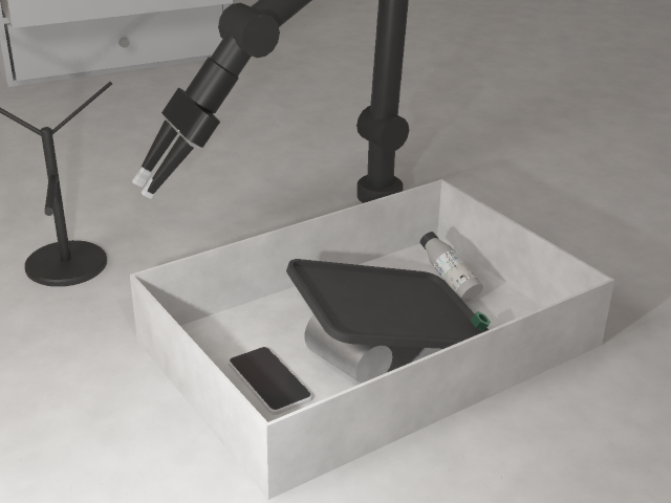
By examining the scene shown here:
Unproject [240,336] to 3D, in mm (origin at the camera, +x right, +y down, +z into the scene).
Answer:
(-148, 133, 1455)

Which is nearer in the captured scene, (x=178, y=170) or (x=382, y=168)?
(x=382, y=168)

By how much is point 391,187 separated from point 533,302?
16.41 inches

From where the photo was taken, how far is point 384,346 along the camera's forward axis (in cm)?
131.8

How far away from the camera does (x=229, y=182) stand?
1.922 metres

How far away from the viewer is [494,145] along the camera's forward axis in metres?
2.107

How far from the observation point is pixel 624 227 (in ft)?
5.856

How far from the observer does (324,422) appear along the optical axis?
3.808 ft

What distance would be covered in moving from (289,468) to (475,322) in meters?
0.404

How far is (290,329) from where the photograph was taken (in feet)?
4.836

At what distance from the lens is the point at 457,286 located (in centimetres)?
151.2

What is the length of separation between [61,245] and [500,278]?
0.756 m

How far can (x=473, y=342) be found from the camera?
1.264 m

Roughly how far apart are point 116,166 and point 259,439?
3.322 ft

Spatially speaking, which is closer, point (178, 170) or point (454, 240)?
point (454, 240)

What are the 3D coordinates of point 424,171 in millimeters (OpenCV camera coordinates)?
(188, -170, 1984)

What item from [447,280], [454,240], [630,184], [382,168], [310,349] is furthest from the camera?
[630,184]
